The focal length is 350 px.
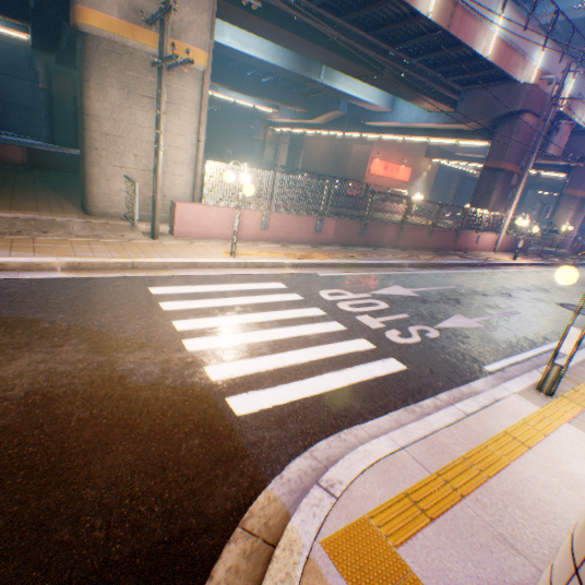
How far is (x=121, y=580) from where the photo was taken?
2.34 meters

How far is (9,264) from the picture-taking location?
257 inches

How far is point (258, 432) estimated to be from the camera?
3843mm

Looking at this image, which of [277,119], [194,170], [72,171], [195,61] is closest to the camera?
[195,61]

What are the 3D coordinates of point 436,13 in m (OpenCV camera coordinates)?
(6.11, -11.81, 14.99)

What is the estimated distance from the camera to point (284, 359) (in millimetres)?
5403

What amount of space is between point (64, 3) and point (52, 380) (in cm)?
1810

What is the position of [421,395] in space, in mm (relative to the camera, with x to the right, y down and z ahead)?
(1933, 1547, 5146)

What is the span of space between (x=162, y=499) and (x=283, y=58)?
938 inches

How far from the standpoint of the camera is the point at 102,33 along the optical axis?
347 inches

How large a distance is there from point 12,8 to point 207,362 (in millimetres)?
29669

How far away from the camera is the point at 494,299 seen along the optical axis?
37.2 feet

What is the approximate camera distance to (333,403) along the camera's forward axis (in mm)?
4588

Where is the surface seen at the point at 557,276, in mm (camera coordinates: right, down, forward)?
(3935, -224, 5135)

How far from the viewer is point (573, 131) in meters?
28.9

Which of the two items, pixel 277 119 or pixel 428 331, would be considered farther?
pixel 277 119

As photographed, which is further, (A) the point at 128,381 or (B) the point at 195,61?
(B) the point at 195,61

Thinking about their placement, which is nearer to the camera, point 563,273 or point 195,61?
point 563,273

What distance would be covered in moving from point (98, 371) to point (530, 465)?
517 cm

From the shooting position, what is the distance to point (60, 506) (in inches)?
107

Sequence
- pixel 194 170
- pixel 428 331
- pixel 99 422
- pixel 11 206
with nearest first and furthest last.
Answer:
pixel 99 422 → pixel 428 331 → pixel 11 206 → pixel 194 170

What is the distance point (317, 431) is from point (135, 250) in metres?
6.58

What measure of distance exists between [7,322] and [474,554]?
242 inches
